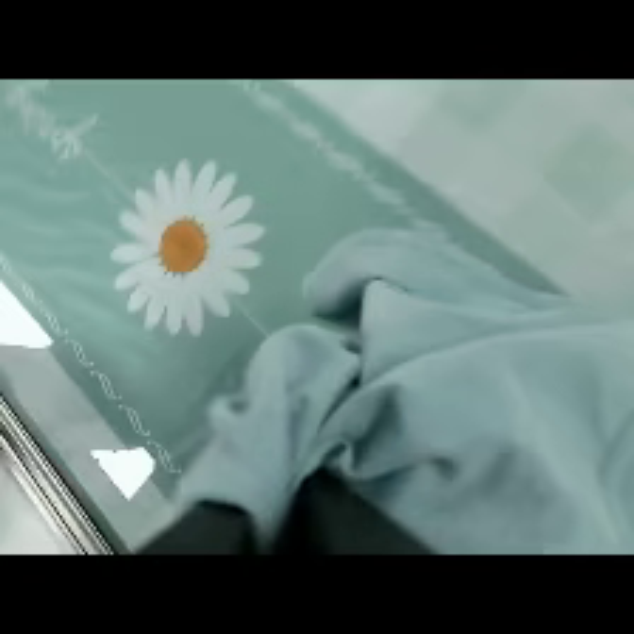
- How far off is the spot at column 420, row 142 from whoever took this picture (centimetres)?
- 39.2 centimetres
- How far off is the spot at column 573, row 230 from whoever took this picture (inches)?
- 13.9 inches
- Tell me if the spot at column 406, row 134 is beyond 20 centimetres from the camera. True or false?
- true
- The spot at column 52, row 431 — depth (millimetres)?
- 504 millimetres
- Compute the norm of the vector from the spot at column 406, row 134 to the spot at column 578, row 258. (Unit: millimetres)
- 127 millimetres
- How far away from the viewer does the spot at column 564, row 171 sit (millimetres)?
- 356 millimetres
